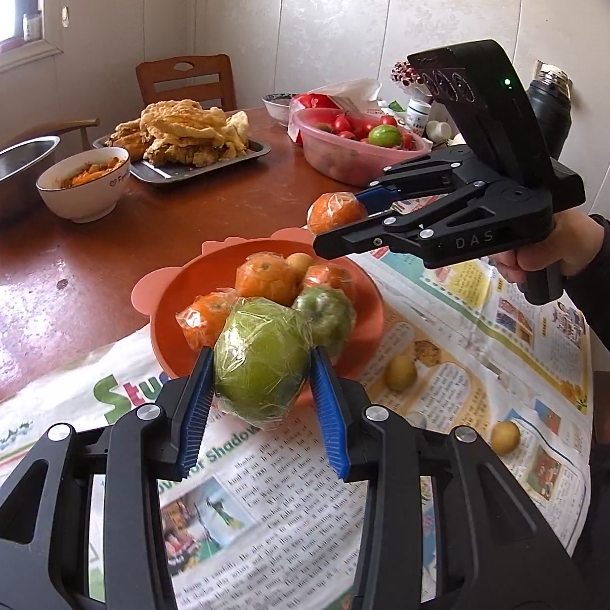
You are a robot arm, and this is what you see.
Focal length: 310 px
**Question:** Would the lens need a longer focus distance for the red tomato @ column 342, row 124 than for the newspaper @ column 262, row 526?
a. no b. yes
**Answer:** b.

**Question:** If a robot cleared objects in order of distance from the camera, farthest first, would the newspaper @ column 262, row 526 be cleared before the red tomato @ column 342, row 124?
a. yes b. no
**Answer:** b.

